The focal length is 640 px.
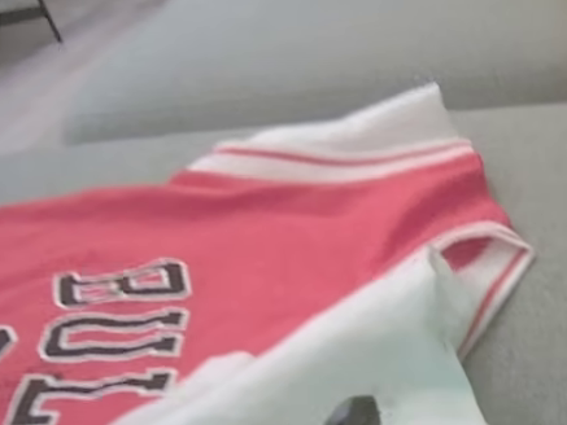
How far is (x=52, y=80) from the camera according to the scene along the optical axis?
7.078 ft

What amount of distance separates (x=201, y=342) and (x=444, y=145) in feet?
0.510

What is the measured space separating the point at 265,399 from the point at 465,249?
121 mm

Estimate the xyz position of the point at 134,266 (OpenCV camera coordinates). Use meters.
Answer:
(-0.067, 0.027, 0.334)

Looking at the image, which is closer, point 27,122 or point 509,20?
point 509,20

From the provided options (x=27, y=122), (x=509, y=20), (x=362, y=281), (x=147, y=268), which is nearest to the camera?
(x=362, y=281)

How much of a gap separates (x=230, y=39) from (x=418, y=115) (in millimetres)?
438

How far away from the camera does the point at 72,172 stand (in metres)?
0.479

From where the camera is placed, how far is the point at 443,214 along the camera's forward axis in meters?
0.303

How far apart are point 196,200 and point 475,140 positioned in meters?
0.158

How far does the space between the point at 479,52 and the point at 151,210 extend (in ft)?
1.279

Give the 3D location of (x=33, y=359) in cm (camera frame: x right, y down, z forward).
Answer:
(-9.9, 6.1, 29.3)

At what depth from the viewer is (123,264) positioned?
338mm

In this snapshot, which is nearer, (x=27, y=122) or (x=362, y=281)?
(x=362, y=281)

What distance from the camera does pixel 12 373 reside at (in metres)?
0.290

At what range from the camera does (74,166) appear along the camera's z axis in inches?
19.25

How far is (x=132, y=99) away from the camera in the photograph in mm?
727

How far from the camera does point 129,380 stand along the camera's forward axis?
0.268m

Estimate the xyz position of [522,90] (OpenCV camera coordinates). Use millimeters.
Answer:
(217, -119, 600)

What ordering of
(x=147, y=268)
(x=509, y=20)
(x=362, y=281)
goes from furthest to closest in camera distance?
1. (x=509, y=20)
2. (x=147, y=268)
3. (x=362, y=281)

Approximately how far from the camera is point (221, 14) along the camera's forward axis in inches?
32.27

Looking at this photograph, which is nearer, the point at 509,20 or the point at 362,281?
the point at 362,281

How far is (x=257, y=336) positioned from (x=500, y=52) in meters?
0.459
